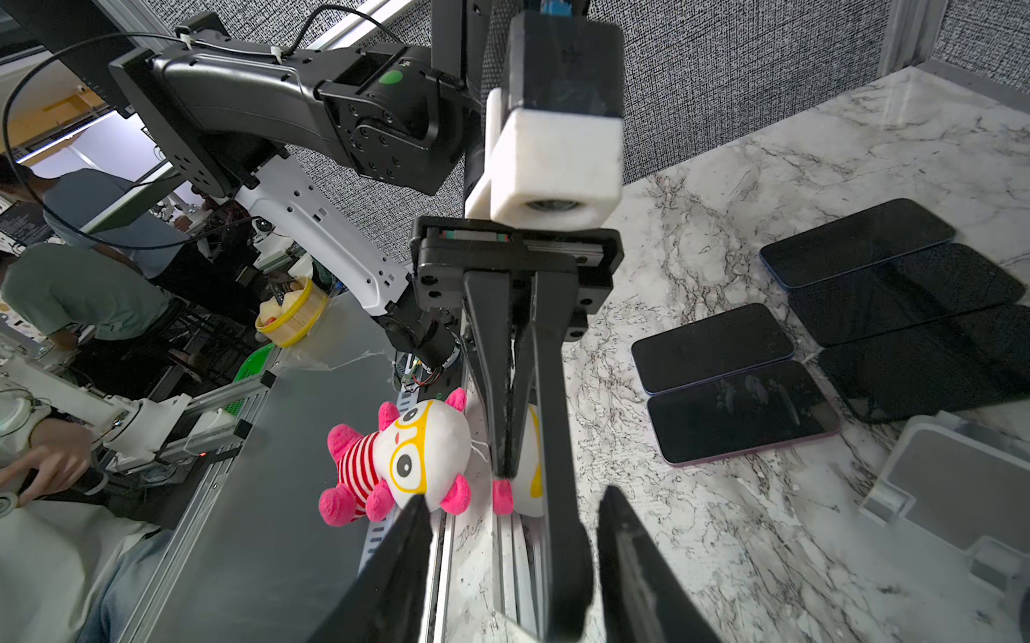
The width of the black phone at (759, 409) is 2.7 inches.
